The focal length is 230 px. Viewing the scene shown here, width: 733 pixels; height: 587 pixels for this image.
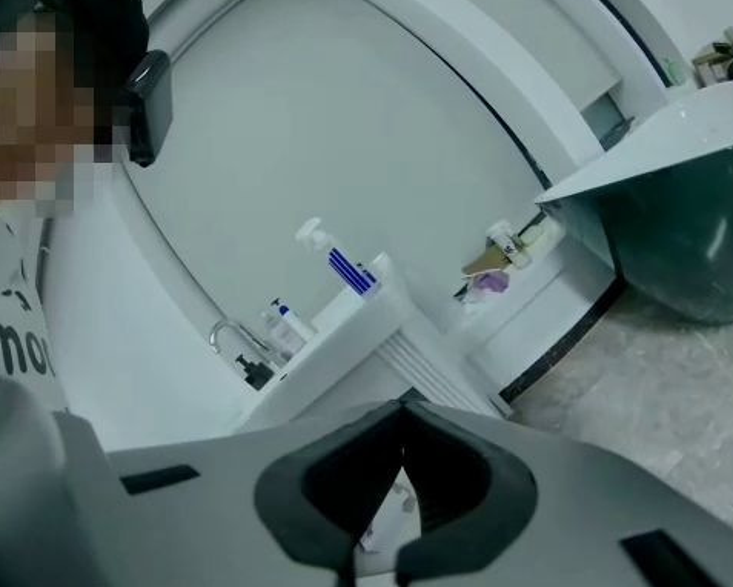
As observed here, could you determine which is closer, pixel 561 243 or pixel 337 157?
pixel 561 243

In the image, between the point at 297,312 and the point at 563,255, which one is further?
the point at 297,312

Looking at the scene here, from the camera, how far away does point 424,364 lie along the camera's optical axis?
316 mm

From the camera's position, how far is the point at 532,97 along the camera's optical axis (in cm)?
55.6

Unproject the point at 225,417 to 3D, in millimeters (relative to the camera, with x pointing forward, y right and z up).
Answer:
(944, -661, -558)

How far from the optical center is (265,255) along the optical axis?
972mm

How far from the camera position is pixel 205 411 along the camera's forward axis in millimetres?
954

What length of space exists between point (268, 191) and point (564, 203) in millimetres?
1019

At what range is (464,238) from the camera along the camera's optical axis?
2.938 ft

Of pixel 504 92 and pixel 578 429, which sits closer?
pixel 578 429

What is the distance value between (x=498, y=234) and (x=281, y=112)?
1.01m

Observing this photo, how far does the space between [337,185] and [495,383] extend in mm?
1011

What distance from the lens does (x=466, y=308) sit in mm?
836

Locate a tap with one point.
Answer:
(245, 331)

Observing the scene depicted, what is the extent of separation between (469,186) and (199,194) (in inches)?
47.51

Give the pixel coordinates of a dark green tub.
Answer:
[704,229]

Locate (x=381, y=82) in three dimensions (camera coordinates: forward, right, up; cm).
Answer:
(77.3, 3.0, 88.7)

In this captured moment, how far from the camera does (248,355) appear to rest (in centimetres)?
84.3

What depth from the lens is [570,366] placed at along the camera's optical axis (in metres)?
0.67
